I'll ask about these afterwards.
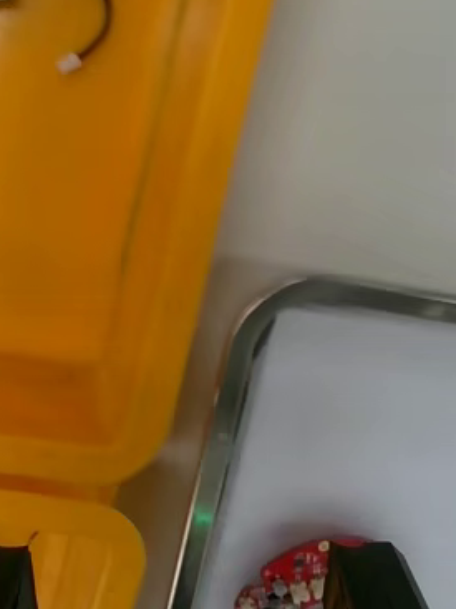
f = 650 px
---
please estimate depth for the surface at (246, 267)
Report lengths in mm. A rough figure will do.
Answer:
About 302mm from the camera.
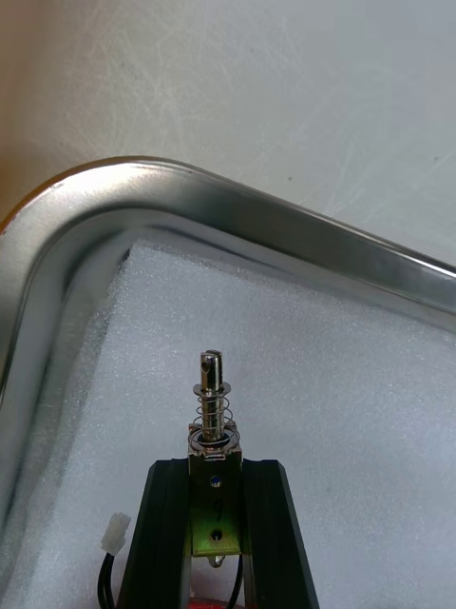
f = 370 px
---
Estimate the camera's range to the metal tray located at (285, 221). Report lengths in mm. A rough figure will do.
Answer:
Close to 89mm.
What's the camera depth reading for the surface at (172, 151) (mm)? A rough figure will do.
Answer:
Roughly 111mm.
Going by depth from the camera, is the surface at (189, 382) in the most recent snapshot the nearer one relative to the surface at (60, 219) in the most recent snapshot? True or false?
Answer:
false
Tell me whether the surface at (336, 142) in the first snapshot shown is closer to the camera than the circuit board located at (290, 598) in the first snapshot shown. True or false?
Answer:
true
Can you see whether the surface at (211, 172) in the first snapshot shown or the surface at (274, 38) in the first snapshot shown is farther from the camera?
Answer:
The surface at (274, 38) in the first snapshot shown is more distant.
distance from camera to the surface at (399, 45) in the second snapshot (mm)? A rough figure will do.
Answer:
I'd estimate 112mm.
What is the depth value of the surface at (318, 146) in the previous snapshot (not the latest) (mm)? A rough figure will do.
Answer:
Its depth is about 293mm.
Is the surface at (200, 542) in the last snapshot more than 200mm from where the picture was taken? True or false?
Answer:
false
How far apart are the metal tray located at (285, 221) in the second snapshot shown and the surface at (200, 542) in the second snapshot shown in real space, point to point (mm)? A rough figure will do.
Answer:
Close to 83mm.
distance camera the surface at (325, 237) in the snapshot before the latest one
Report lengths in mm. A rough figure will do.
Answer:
Maybe 307mm.
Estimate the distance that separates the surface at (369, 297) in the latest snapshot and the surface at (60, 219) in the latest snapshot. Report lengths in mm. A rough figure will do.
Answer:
The distance is about 98mm.
